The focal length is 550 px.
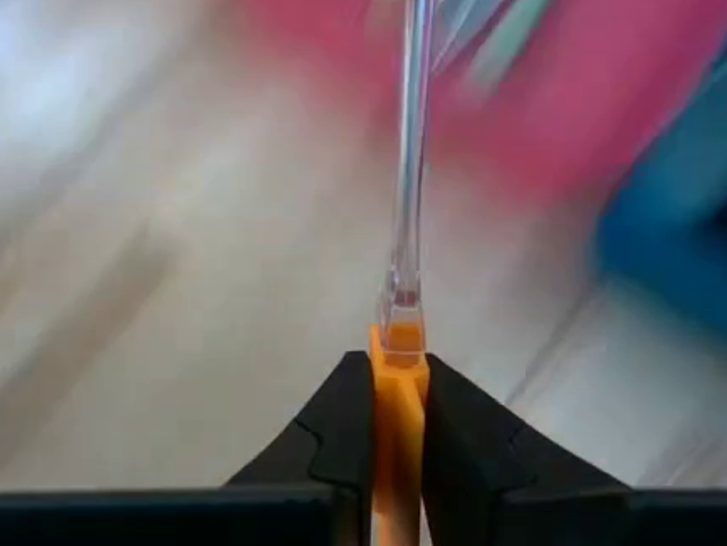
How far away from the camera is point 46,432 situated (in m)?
0.207

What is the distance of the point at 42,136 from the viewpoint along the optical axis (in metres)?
0.234

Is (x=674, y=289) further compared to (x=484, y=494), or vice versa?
(x=674, y=289)

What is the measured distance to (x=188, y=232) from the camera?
0.225 m

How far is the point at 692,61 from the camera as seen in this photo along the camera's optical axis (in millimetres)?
240

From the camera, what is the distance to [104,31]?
247 millimetres

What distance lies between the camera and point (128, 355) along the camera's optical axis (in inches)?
8.41

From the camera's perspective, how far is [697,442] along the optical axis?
8.11 inches

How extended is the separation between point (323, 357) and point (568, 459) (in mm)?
154

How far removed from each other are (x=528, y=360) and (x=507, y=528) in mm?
164

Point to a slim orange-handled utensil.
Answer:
(398, 345)

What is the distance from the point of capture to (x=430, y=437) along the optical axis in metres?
0.083

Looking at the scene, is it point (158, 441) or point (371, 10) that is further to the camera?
point (371, 10)

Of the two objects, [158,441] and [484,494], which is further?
[158,441]

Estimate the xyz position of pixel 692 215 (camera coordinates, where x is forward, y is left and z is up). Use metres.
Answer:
(0.211, -0.125, 0.022)

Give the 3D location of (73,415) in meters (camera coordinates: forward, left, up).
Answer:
(0.209, 0.115, -0.056)

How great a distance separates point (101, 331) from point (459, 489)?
0.613ft

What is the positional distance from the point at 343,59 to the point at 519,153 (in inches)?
3.44
